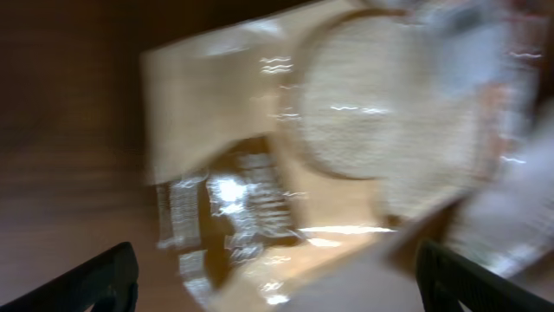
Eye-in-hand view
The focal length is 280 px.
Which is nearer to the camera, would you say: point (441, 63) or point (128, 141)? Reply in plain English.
The nearer one is point (128, 141).
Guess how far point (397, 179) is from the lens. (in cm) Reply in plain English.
It's 16.7 cm away.
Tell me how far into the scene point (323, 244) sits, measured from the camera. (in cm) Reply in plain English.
The depth is 16.2 cm.
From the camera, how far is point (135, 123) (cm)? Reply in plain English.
I'd estimate 12.9 cm.
